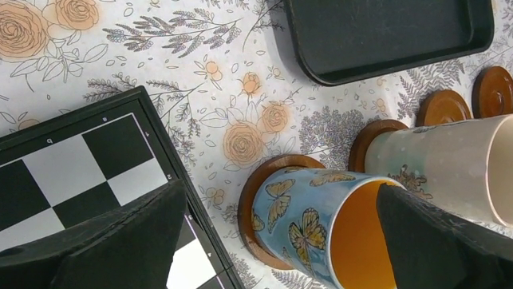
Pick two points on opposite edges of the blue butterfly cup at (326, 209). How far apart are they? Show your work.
Real size: about 7.7 cm
Edges: (321, 282), (330, 170)
Size in the image = sqrt((330 - 321)^2 + (282 - 170)^2) = 112 px
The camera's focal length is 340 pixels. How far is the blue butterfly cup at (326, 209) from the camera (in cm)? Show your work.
Depth = focal length * real size / size in the image = 340 * 7.7 / 112 = 23.4 cm
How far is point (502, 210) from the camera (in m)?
0.293
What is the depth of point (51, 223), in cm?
21.9
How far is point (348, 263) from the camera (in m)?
0.252
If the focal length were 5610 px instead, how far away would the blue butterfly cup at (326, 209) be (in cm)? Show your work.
Depth = focal length * real size / size in the image = 5610 * 7.7 / 112 = 385.7 cm
